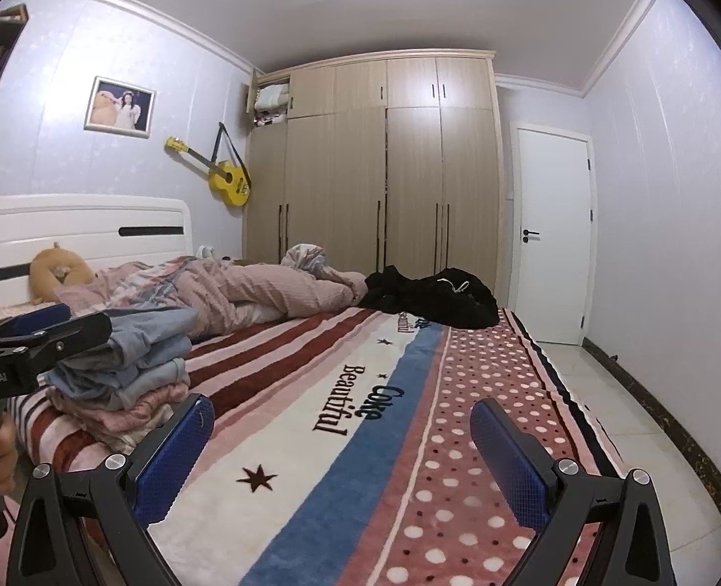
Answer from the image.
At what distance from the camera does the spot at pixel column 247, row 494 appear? Roughly 29 centimetres.
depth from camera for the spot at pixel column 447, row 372 Somewhere near 67 centimetres.
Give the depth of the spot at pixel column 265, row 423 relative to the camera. 45 centimetres.
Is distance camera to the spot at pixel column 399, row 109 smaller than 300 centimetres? yes
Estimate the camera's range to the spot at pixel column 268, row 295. It's about 106 centimetres away.
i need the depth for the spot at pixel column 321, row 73 Approximately 215 centimetres.
